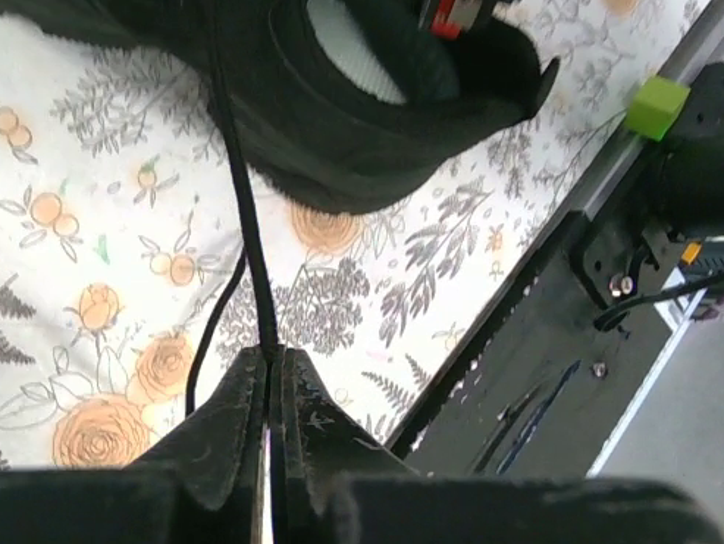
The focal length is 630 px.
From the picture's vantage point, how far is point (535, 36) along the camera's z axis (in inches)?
15.11

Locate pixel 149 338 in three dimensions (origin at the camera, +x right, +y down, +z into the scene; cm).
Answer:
(-9.2, 2.9, 26.2)

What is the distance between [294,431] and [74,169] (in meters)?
0.198

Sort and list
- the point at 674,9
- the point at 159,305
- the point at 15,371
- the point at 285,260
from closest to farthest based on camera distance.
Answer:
the point at 15,371 < the point at 159,305 < the point at 285,260 < the point at 674,9

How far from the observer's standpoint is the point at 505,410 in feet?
1.229

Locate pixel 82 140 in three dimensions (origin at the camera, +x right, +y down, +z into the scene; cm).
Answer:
(-11.4, -5.4, 24.6)

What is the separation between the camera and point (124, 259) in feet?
0.839

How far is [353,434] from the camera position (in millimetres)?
91

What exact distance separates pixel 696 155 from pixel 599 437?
0.600 ft

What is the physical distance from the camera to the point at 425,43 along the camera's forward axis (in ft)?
0.948

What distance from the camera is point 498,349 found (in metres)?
0.371

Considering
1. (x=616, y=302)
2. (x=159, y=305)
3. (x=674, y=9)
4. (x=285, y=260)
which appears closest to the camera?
(x=159, y=305)

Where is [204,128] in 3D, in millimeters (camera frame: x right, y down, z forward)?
(-70, -63, 274)

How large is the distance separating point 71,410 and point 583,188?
1.058ft

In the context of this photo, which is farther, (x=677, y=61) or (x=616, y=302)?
(x=677, y=61)

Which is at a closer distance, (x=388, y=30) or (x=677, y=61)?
(x=388, y=30)

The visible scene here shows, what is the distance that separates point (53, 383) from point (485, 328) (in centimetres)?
23.0

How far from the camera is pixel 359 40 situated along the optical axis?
0.308 metres

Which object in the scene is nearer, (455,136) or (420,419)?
(455,136)

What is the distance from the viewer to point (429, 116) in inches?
9.01

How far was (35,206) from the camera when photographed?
0.774 feet

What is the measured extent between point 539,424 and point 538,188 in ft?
0.456

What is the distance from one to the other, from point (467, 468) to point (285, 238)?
0.556ft
